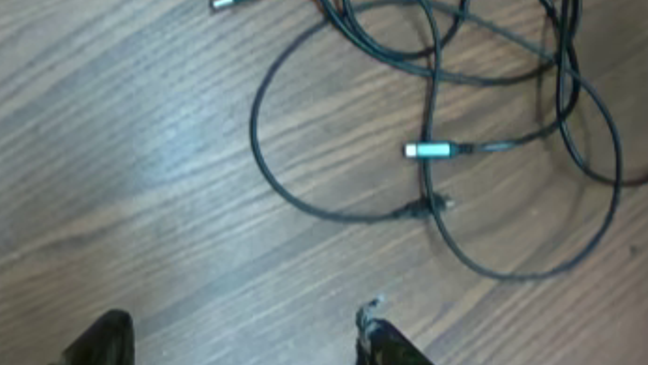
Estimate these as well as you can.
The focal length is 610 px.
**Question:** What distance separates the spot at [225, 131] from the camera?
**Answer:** Approximately 0.381 meters.

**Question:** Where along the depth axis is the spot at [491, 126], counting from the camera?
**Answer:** Approximately 0.441 meters.

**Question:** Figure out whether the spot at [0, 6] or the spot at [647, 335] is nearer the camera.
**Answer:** The spot at [0, 6].

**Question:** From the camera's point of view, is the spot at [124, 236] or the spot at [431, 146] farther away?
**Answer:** The spot at [431, 146].

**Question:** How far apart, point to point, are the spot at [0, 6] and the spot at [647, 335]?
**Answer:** Approximately 0.500 meters.

